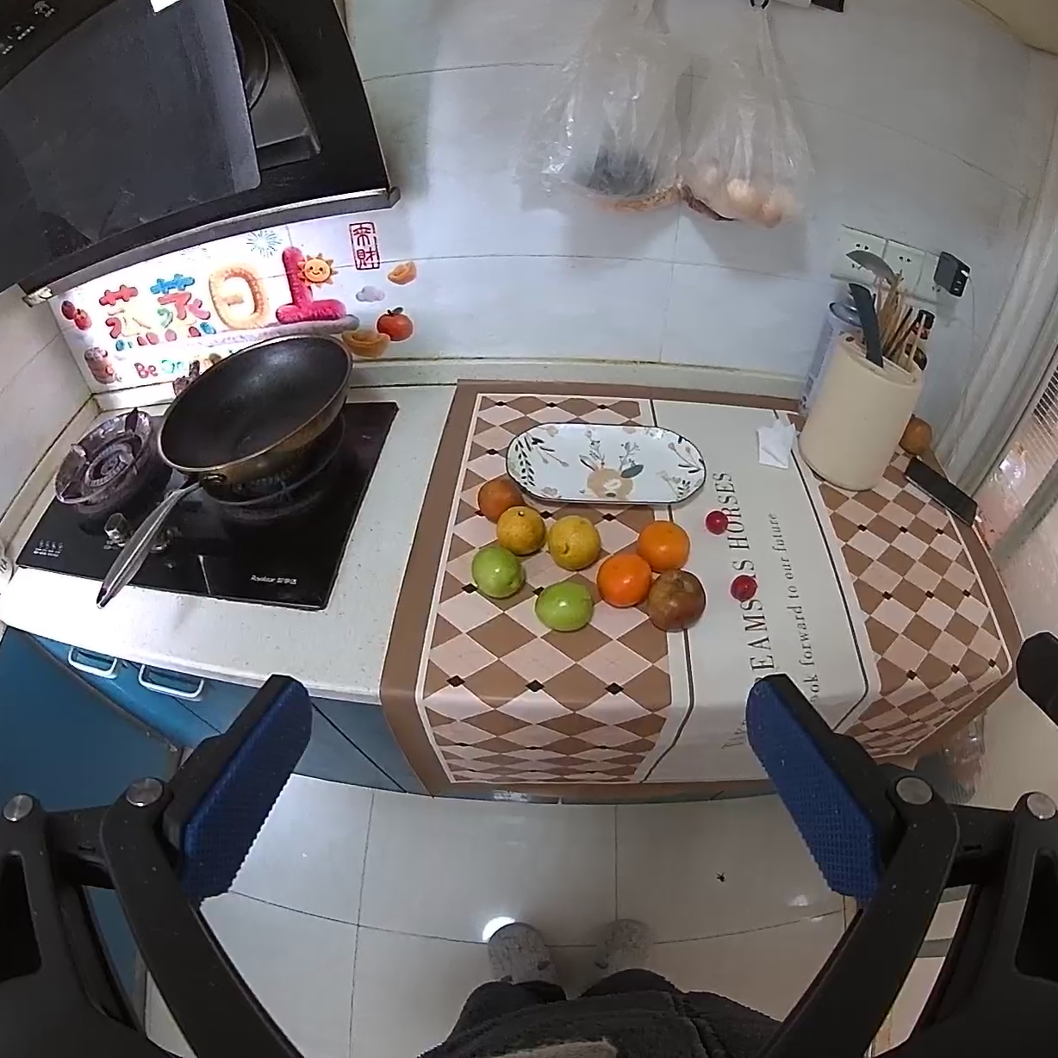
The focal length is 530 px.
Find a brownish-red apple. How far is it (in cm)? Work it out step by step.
Location: (677, 599)
Edges: (663, 631), (688, 572)
Span in pixels = sqrt((688 - 663)^2 + (631 - 572)^2) = 64 px
Actual span ≈ 6.9 cm
Depth = focal length * actual span / span in pixels = 530 * 6.9 / 64 = 57.1 cm
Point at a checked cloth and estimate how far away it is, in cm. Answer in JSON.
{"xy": [549, 697], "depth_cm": 52.4}
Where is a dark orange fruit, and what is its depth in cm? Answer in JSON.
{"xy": [500, 499], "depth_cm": 64.6}
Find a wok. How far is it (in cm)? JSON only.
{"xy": [258, 413], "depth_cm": 74.4}
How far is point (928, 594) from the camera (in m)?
0.582
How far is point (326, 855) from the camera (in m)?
1.032
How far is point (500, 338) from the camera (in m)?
0.835
